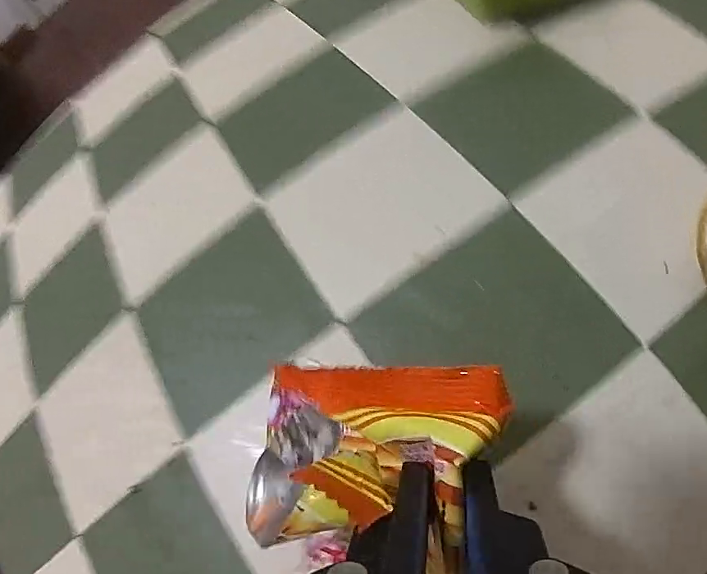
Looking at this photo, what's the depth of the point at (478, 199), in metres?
0.198 metres

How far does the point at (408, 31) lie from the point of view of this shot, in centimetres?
25.6 centimetres

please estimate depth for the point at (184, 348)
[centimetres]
21.2 centimetres

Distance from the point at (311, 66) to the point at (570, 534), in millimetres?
260 millimetres

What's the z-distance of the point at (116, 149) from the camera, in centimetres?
29.3 centimetres

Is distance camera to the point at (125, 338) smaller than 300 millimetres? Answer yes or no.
yes

